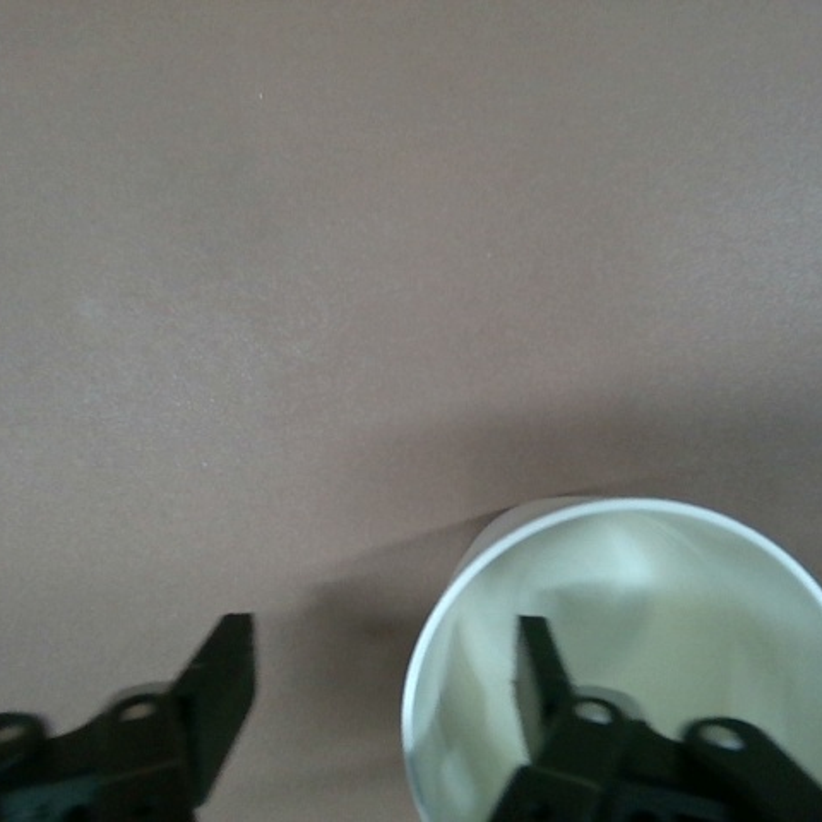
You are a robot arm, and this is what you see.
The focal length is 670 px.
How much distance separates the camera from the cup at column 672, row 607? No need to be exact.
The cup at column 672, row 607 sits about 183 mm away.

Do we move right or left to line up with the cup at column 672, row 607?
For the cup at column 672, row 607, it's right.

